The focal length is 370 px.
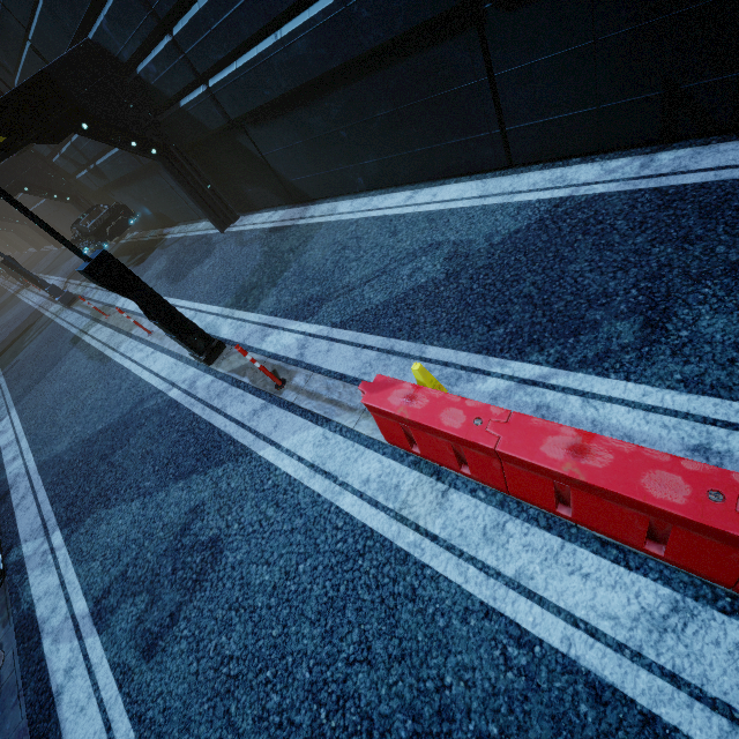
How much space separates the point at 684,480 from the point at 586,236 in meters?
3.47

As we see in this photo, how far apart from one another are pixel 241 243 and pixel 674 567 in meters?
10.9

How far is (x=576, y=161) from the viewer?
5.48 meters

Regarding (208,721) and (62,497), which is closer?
(208,721)

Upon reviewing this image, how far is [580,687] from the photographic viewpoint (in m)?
2.39

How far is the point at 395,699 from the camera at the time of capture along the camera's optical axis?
2816mm

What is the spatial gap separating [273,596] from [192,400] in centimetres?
414

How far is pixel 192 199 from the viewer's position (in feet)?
35.9

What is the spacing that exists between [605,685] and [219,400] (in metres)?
5.88

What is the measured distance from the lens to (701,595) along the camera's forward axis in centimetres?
239

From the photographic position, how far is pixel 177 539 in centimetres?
490

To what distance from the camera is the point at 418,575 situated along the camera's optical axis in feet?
10.6

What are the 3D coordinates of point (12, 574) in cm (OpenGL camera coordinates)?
(-609, -349, -629)

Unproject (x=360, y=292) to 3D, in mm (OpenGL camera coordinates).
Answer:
(-145, 1284, -6180)

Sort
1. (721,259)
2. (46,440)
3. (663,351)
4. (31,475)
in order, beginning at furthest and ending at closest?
(46,440) → (31,475) → (721,259) → (663,351)

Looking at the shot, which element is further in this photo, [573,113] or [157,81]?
[157,81]

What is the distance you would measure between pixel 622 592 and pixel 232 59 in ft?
32.8

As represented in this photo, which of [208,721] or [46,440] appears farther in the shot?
[46,440]

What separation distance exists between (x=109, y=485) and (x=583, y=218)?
847cm

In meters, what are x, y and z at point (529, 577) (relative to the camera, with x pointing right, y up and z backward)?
(1.24, -1.61, -2.85)

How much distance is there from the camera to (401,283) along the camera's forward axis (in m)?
5.80

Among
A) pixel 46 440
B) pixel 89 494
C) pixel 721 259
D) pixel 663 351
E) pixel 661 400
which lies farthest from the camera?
pixel 46 440

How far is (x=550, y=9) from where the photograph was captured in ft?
14.2
